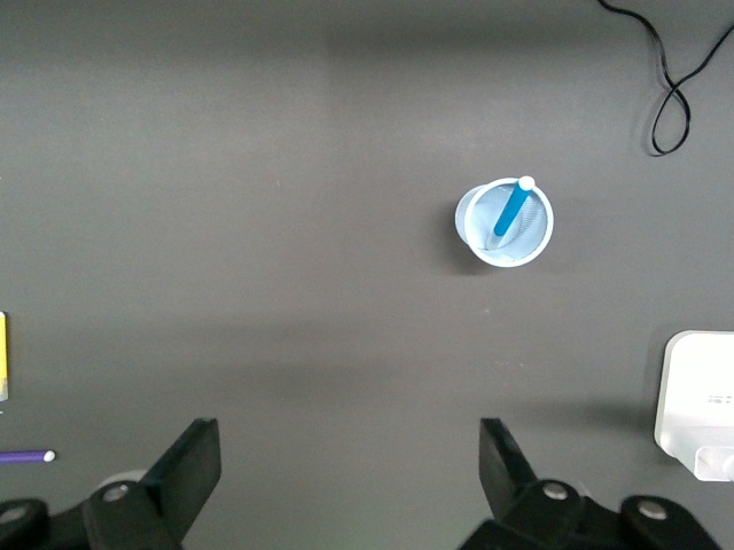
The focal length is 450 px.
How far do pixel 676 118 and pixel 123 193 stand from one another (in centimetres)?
67.9

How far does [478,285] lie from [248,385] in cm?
33.8

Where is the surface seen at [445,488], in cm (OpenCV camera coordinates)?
(10.5, 29.6, 61.5)

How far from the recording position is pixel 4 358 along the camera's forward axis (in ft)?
2.041

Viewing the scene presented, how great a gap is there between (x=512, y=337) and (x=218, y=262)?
39.2 centimetres

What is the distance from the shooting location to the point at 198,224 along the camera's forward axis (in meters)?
0.571

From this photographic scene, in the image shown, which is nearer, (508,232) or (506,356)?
(508,232)

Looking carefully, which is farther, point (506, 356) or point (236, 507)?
point (236, 507)

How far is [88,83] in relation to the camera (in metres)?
0.549

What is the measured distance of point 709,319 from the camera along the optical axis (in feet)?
1.787

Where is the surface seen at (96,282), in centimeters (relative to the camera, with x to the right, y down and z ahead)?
(-37.1, 0.8, 59.7)

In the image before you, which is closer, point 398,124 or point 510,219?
point 510,219

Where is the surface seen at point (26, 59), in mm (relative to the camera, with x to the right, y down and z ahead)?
(-428, -272, 550)

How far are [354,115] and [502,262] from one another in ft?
0.815

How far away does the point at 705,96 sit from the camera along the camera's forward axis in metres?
0.499

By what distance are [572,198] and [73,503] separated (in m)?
0.829

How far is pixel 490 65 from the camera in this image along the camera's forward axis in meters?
0.510

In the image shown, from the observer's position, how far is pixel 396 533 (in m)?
0.633

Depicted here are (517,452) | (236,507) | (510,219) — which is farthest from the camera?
(236,507)

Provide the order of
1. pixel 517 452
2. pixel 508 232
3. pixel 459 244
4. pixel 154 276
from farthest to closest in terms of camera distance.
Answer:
1. pixel 154 276
2. pixel 459 244
3. pixel 508 232
4. pixel 517 452

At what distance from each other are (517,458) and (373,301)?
1.490 feet

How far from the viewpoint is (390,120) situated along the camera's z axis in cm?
53.0

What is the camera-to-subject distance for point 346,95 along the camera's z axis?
0.528 meters
